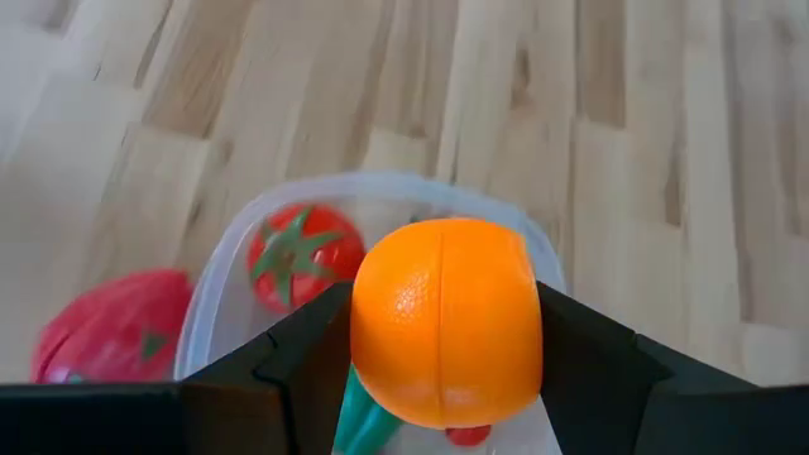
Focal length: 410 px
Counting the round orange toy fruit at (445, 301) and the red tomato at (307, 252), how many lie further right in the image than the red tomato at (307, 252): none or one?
one
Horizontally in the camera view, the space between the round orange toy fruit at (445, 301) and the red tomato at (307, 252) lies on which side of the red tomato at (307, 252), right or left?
right
